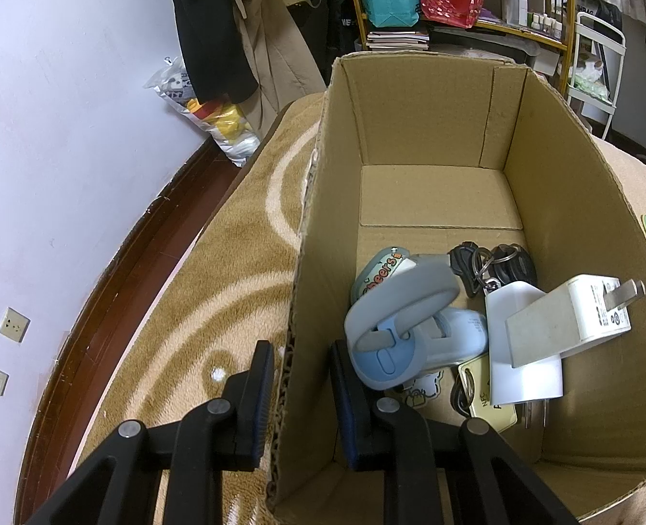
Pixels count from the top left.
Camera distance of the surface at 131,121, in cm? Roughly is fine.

About 72 cm

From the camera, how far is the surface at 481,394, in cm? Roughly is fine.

About 14 cm

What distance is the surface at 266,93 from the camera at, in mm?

About 849 mm

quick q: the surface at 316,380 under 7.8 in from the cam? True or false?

True

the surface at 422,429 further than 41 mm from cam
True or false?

True

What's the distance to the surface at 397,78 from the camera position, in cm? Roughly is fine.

About 18 cm

